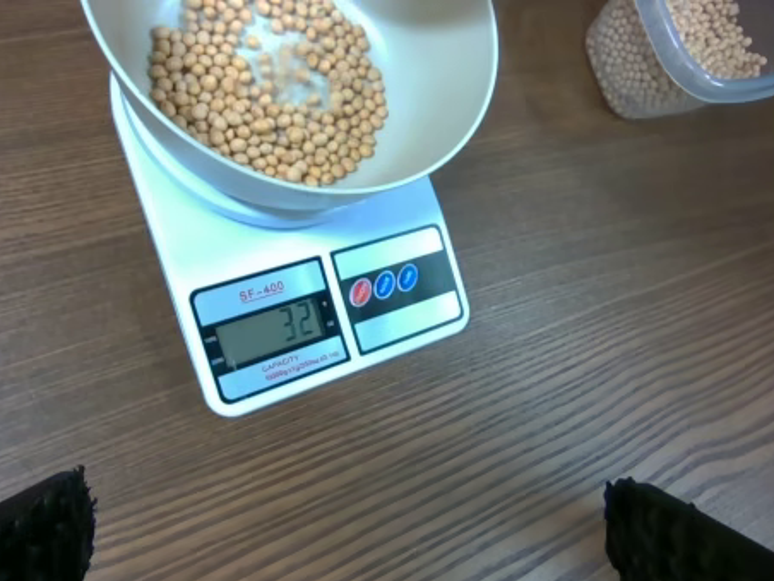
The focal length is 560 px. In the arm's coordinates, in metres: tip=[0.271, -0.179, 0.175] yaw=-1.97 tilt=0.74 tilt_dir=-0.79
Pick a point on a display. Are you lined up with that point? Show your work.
Display: pixel (271, 331)
Spot straight below the gripper: (230, 458)
Gap right in the picture ≈ 0.015 m
Gap up in the picture ≈ 0.060 m
Picture right, in the arm's axes = (cos(yaw), sin(yaw)) = (cos(-1.97), sin(-1.97)) = (-0.389, -0.921)
Picture up, in the arm's axes = (-sin(yaw), cos(yaw)) = (0.921, -0.389)
Move = gap right × picture right + gap up × picture up = 0.015 × (-0.389, -0.921) + 0.060 × (0.921, -0.389) = (0.049, -0.037) m
New position = tip + move = (0.271, -0.179) + (0.049, -0.037) = (0.320, -0.216) m
Distance to move = √(0.049² + (-0.037)²) = 0.061 m
Lined up (within 0.02 m)? 0.061 ≥ 0.02, so no
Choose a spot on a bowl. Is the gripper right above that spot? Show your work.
Bowl: pixel (432, 35)
Spot straight below the gripper: (230, 458)
Gap right in the picture ≈ 0.075 m
Gap up in the picture ≈ 0.201 m
Picture right, in the arm's axes = (cos(yaw), sin(yaw)) = (cos(-1.97), sin(-1.97)) = (-0.389, -0.921)
Picture up, in the arm's axes = (-sin(yaw), cos(yaw)) = (0.921, -0.389)
Move = gap right × picture right + gap up × picture up = 0.075 × (-0.389, -0.921) + 0.201 × (0.921, -0.389) = (0.156, -0.147) m
New position = tip + move = (0.271, -0.179) + (0.156, -0.147) = (0.427, -0.326) m
Distance to move = √(0.156² + (-0.147)²) = 0.214 m
Lined up (within 0.02 m)? 0.214 ≥ 0.02, so no
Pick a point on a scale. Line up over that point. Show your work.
Scale: pixel (317, 292)
Spot straight below the gripper: (230, 458)
Gap right in the picture ≈ 0.036 m
Gap up in the picture ≈ 0.081 m
Picture right, in the arm's axes = (cos(yaw), sin(yaw)) = (cos(-1.97), sin(-1.97)) = (-0.389, -0.921)
Picture up, in the arm's axes = (-sin(yaw), cos(yaw)) = (0.921, -0.389)
Move = gap right × picture right + gap up × picture up = 0.036 × (-0.389, -0.921) + 0.081 × (0.921, -0.389) = (0.061, -0.065) m
New position = tip + move = (0.271, -0.179) + (0.061, -0.065) = (0.332, -0.244) m
Distance to move = √(0.061² + (-0.065)²) = 0.089 m
Lined up to begin with (within 0.02 m)? 0.089 ≥ 0.02, so no
